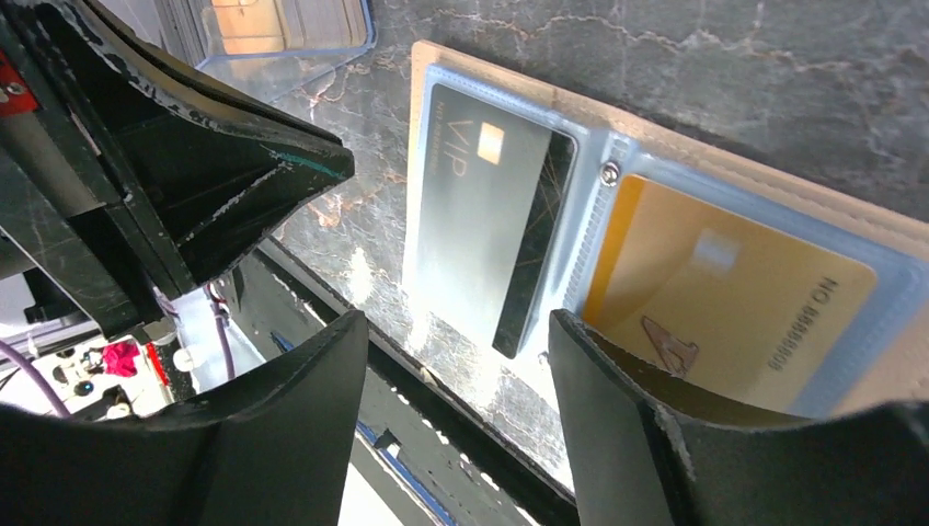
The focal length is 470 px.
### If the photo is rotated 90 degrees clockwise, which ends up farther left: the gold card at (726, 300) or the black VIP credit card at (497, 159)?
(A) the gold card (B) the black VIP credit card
(A)

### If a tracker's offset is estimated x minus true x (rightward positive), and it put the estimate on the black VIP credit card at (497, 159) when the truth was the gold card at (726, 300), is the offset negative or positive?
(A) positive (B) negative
(B)

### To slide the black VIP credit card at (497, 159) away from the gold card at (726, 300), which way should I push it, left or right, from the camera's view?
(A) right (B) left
(B)

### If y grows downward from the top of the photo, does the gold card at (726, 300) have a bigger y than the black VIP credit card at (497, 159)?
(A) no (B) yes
(B)

